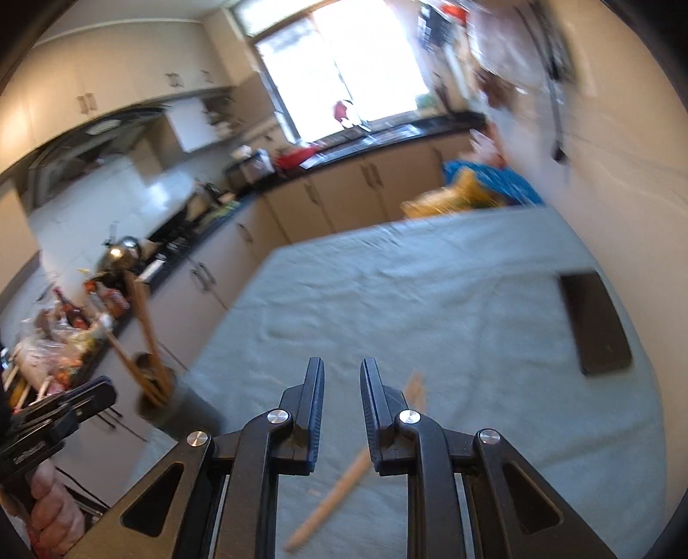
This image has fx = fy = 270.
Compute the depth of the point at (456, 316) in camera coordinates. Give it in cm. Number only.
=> 31.2
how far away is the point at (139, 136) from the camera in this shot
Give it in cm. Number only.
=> 100.6
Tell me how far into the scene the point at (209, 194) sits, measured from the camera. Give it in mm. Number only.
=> 1650
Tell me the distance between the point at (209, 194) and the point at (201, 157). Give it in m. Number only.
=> 0.418
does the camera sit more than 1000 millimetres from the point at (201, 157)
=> Yes.
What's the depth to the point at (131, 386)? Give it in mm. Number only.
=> 733
